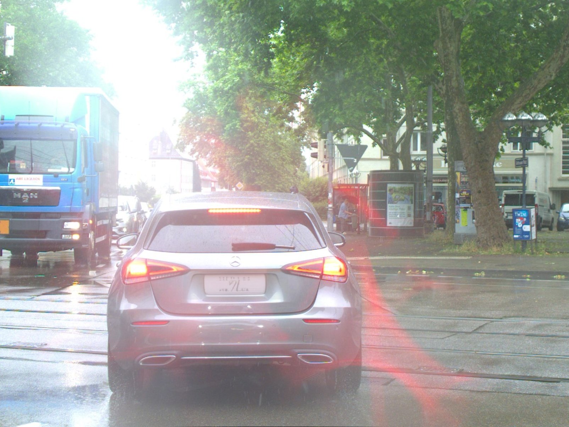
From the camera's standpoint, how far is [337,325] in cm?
788

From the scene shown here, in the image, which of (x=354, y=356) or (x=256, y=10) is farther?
(x=256, y=10)

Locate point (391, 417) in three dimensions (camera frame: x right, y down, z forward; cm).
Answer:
(68, 130, 782)

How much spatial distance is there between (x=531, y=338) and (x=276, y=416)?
5.24 m

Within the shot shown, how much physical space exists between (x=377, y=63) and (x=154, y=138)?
4464 centimetres

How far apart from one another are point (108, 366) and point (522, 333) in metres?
5.95

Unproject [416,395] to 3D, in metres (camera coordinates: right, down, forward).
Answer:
(0.85, 1.17, 7.88)

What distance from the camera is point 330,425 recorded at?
7784 millimetres

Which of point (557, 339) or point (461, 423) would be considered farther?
point (557, 339)

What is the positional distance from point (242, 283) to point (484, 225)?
1279 inches

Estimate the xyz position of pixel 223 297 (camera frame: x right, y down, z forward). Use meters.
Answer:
(-0.40, 0.54, 7.95)

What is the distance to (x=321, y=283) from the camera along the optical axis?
7.93 meters

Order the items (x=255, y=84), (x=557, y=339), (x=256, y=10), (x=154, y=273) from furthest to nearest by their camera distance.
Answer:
(x=255, y=84) → (x=256, y=10) → (x=557, y=339) → (x=154, y=273)

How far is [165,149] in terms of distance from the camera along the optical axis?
26.0 ft

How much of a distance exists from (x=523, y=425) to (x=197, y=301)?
2.22 metres

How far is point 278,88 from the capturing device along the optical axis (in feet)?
200

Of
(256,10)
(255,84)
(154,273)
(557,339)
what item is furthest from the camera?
(255,84)

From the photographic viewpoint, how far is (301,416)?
25.5 ft

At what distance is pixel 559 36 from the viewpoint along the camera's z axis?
43392 mm

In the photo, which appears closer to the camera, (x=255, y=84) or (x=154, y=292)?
(x=154, y=292)

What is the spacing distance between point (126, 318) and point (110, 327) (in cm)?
14

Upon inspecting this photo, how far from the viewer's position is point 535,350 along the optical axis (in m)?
11.4

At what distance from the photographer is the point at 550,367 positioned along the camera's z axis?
10131 mm
